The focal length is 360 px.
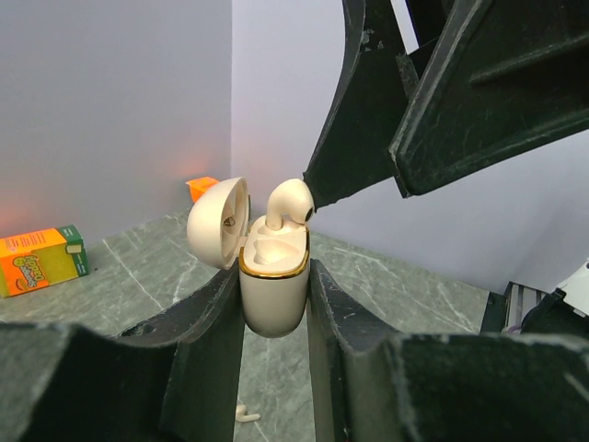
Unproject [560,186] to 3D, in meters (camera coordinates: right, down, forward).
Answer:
(0.450, -0.062, 0.598)

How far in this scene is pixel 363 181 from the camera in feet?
0.511

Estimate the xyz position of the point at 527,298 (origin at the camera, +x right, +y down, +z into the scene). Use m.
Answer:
(0.430, 0.138, 0.654)

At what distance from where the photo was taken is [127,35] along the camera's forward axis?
655mm

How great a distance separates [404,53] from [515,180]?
0.581 meters

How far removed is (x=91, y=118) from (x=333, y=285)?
69.5 cm

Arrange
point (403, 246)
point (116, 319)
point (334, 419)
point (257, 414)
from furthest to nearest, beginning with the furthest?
point (403, 246)
point (116, 319)
point (257, 414)
point (334, 419)

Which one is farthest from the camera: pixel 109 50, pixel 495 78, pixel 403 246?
pixel 403 246

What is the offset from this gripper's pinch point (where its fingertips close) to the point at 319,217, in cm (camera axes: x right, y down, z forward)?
(7.1, -3.1, 73.6)

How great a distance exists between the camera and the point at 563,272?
640mm

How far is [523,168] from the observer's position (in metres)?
0.618

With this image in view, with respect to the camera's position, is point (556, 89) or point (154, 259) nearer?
point (556, 89)

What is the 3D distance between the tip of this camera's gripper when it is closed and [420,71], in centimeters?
10.9

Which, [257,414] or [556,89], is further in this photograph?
[257,414]

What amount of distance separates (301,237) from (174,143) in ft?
2.518

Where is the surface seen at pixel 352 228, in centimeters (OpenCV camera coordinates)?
(13.8, 1.3, 84.8)

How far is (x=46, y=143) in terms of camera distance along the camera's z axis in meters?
0.606

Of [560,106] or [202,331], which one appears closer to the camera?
[202,331]

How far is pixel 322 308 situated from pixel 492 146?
6.7 cm

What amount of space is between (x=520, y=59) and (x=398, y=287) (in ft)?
1.971

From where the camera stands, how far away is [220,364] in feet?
0.304

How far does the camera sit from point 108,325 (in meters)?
0.516

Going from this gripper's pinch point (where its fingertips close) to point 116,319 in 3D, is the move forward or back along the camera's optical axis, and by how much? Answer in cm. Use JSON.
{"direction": "forward", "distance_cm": 38.5}

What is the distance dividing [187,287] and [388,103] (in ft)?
1.769

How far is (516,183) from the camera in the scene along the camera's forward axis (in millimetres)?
631

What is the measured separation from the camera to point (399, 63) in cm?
16.0

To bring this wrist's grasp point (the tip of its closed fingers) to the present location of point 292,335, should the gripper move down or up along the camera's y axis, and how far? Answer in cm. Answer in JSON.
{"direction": "down", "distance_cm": 14.8}
